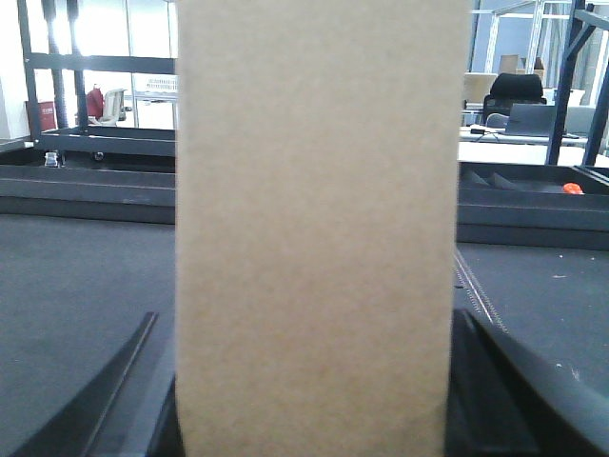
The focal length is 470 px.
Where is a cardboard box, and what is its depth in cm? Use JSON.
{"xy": [314, 210], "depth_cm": 8.5}
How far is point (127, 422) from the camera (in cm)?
7.4
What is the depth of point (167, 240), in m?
0.913
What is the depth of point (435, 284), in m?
0.087
